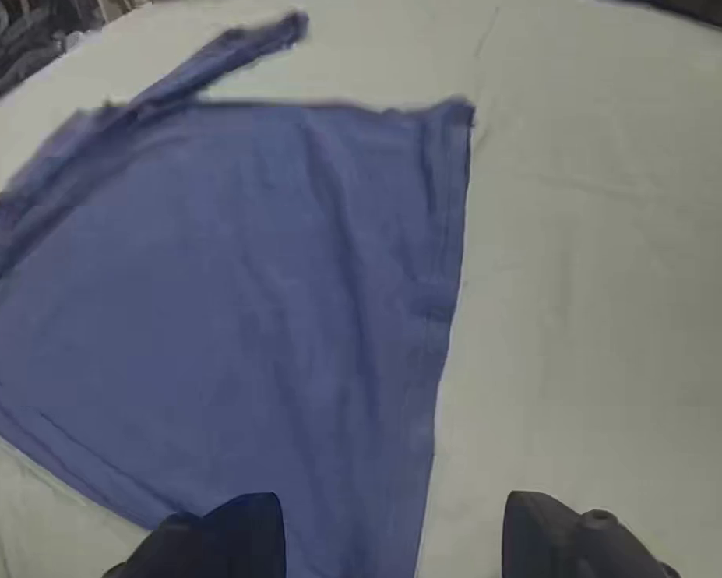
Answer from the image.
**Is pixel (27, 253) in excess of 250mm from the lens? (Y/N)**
Y.

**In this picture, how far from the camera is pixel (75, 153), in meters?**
0.460m.

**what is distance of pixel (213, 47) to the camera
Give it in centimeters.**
56.4cm.

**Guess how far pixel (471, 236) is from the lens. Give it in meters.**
0.299m.

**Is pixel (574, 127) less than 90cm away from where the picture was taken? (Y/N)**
Y.

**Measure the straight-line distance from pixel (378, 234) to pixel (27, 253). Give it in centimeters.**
34.8cm.

